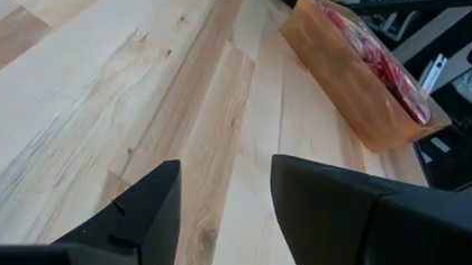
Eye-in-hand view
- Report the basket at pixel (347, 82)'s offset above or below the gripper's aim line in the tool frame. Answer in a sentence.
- Shift 3.1 in down.
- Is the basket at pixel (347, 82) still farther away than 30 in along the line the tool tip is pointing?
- No
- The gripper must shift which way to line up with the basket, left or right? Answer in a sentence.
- I'd say right.
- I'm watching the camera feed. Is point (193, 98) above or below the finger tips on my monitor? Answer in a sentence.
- Point (193, 98) appears above the finger tips in the camera image.
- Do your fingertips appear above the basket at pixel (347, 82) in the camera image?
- No.
